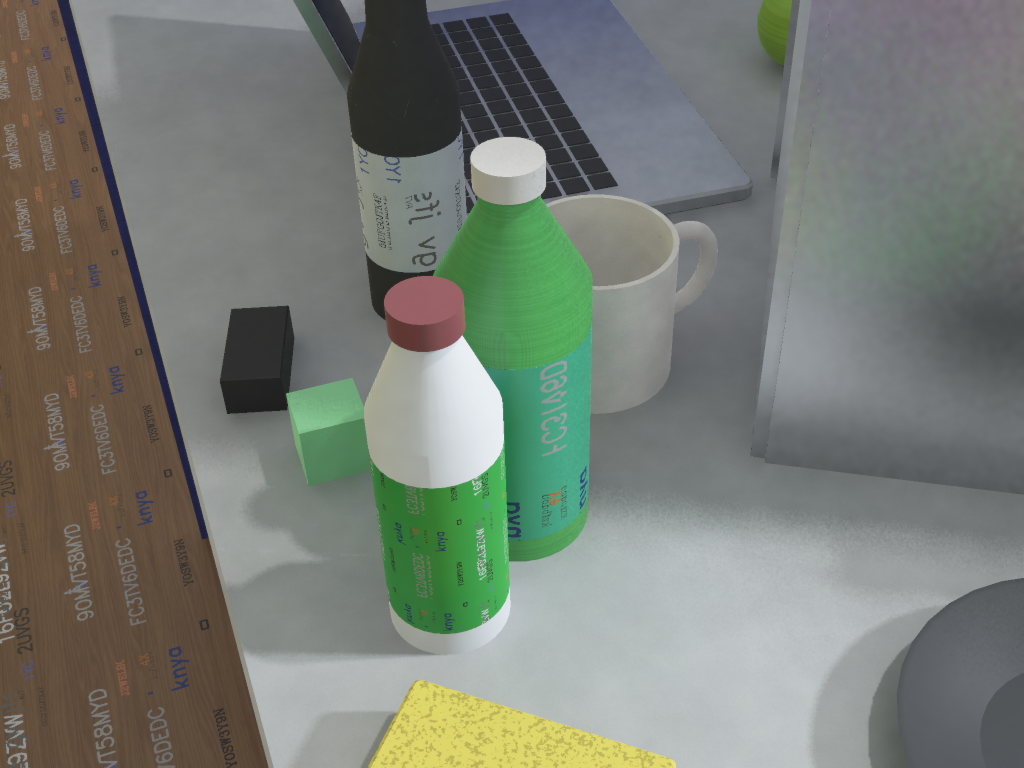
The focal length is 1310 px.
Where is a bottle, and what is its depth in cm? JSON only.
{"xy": [438, 474], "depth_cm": 51.3}
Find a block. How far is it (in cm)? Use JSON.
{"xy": [329, 431], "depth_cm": 65.2}
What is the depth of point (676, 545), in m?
0.634
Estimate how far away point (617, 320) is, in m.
0.665
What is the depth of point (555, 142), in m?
0.892
